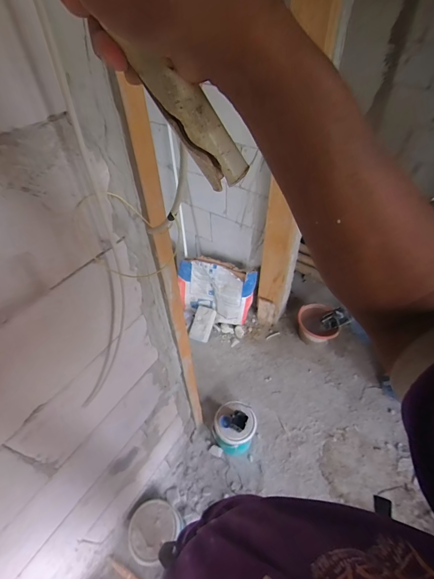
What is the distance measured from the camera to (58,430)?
1.938 feet

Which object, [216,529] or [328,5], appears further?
[328,5]

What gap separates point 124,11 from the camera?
121mm

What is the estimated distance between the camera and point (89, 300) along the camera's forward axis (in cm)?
52.1

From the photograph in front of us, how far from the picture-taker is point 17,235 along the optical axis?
0.380m

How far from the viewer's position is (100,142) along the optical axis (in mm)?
411

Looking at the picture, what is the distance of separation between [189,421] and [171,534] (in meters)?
0.350

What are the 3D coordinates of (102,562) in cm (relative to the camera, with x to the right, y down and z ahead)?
(-38.6, 92.4, 102.5)

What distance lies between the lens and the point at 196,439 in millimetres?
1301

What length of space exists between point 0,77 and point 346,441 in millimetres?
1523

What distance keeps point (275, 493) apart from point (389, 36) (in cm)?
217.3

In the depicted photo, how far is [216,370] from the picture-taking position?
158.7cm

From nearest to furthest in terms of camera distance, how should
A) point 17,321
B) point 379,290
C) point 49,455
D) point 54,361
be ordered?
point 379,290 < point 17,321 < point 54,361 < point 49,455

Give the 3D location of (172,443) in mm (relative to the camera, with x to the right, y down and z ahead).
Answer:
(-169, 588, 1157)

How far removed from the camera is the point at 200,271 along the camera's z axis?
1647mm

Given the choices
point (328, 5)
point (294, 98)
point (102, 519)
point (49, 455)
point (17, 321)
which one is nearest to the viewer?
point (294, 98)

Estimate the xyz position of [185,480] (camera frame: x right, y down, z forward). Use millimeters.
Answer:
(-131, 790, 1253)

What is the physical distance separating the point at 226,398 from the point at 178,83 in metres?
1.435

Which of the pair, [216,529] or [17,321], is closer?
[216,529]

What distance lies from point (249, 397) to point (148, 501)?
608mm

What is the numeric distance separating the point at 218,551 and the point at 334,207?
0.341 metres

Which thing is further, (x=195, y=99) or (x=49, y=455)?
(x=49, y=455)

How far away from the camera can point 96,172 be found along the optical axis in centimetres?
42.5
